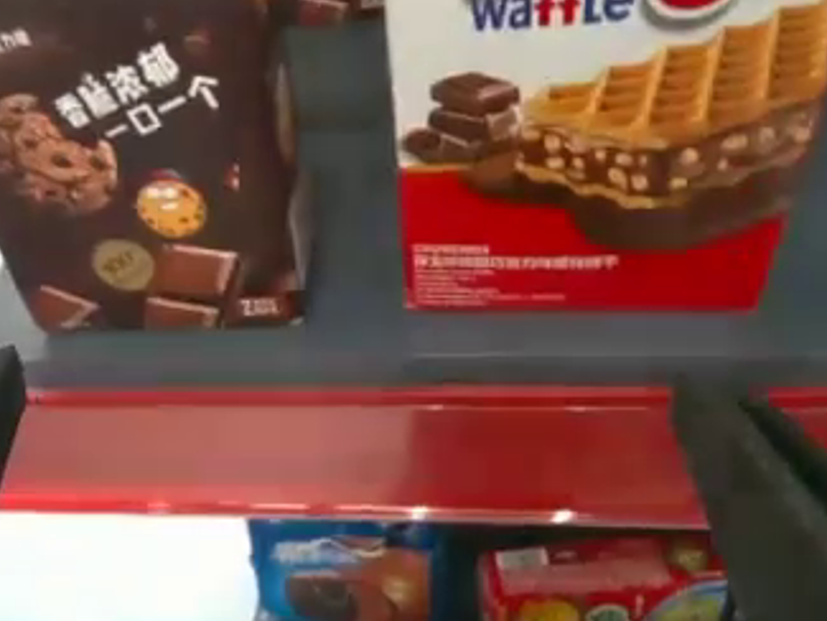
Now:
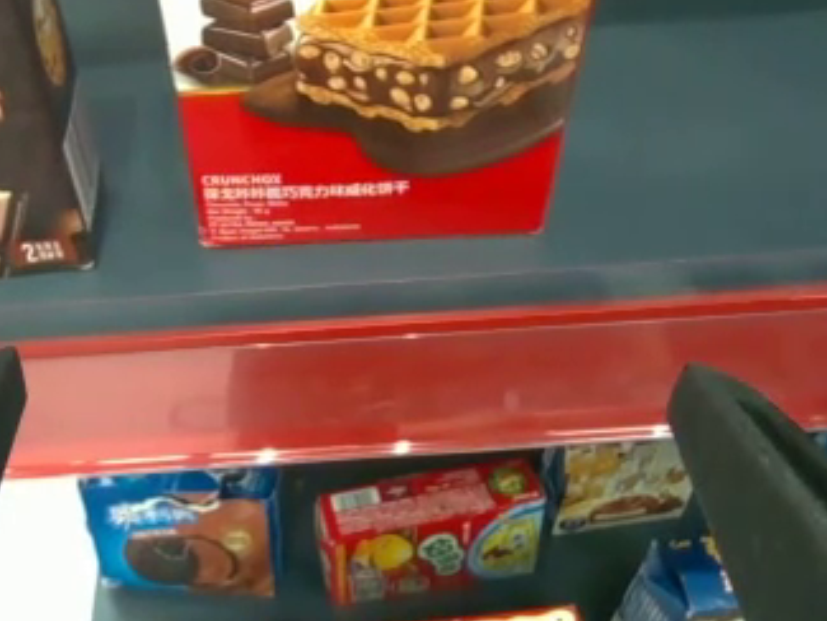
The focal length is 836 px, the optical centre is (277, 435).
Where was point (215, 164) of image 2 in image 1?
[427, 234]
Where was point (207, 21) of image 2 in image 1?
[435, 106]
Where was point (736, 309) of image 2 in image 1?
out of view
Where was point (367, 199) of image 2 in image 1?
[574, 272]
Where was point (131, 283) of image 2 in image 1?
[337, 341]
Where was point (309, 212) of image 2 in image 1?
[514, 281]
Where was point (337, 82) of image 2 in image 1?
[555, 162]
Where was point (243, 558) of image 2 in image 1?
[402, 608]
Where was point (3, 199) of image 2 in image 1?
[230, 259]
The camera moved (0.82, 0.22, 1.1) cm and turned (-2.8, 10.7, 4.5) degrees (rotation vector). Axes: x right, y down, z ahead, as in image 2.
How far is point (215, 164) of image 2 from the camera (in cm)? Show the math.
Same point in image 1: (427, 234)
Lens distortion: small
Without the rotation = (427, 234) rotated by (2.8, -10.7, -4.5) degrees = (253, 188)
Parallax in x = 253 − 215 = 38 px
Pixels from centre = 253 − 277 = -24 px
Depth = (focal length × move right − pixels from centre × move ahead) / parallax = (836 × 0.82 − (-24) × 1.1) / 38 = (685.52 − (-26.4)) / 38 = 711.92 / 38 = 18.7 cm
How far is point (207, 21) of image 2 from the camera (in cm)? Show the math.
Same point in image 1: (435, 106)
Lens distortion: small
Without the rotation = (435, 106) rotated by (2.8, -10.7, -4.5) degrees = (251, 58)
Parallax in x = 251 − 207 = 44 px
Pixels from centre = 251 − 277 = -26 px
Depth = (focal length × move right − pixels from centre × move ahead) / parallax = (836 × 0.82 − (-26) × 1.1) / 44 = (685.52 − (-28.6)) / 44 = 714.12 / 44 = 16.2 cm
